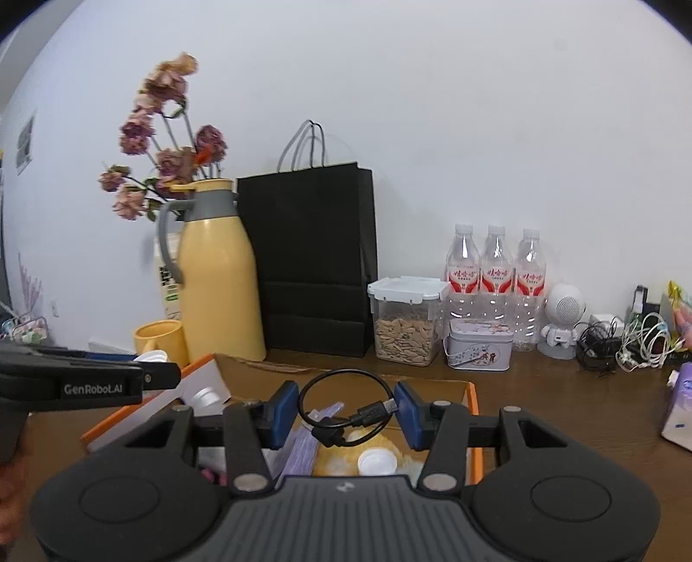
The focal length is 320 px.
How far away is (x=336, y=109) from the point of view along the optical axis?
0.55 metres

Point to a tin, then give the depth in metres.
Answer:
[478, 346], 0.470 metres

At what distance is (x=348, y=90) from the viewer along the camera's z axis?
0.53 meters

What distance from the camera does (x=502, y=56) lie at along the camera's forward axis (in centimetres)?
41.8

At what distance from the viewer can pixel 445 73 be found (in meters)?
0.47

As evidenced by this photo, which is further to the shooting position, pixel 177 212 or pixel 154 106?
pixel 177 212

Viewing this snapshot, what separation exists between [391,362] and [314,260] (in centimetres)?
21.4

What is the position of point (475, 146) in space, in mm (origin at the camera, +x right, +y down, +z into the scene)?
(235, -302, 501)

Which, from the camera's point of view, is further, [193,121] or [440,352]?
[193,121]

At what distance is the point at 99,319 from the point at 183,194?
0.86 m

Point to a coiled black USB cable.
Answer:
(329, 378)

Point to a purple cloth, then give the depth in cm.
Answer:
(303,450), 23.1 cm

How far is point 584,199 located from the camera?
46.0cm

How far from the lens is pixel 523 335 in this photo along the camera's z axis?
20.71 inches

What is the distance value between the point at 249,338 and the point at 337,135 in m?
0.42

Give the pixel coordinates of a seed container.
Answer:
(407, 320)

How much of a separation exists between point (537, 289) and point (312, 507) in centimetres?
55.8

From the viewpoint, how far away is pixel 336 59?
51.3 cm

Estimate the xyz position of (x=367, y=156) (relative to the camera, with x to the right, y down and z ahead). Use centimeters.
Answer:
(4.0, -29.8, 56.5)

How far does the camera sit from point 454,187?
53.6 cm

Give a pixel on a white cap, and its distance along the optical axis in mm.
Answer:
(377, 463), 222 mm

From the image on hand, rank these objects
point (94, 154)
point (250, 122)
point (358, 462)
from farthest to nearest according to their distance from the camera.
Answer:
point (94, 154) → point (250, 122) → point (358, 462)
